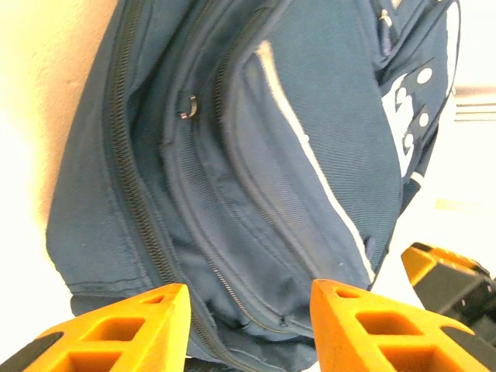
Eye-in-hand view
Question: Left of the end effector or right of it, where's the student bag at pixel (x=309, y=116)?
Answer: Right.

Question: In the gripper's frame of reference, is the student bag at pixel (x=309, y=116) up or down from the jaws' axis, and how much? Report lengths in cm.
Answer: Up 2.9 cm.

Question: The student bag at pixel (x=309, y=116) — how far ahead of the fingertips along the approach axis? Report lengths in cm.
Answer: Approximately 10.9 cm.

